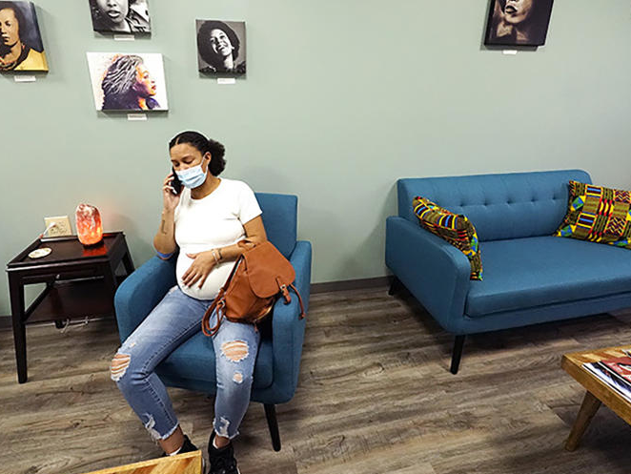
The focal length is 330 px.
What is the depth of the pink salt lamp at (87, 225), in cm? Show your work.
Edge pixels: (86, 203), (91, 246)
Actual size ≈ 23.0 cm
Apparent size = √((91 - 86)² + (246 - 203)²) = 43 px
Depth = focal length × actual size / apparent size = 330 × 23.0 / 43 = 176.5 cm
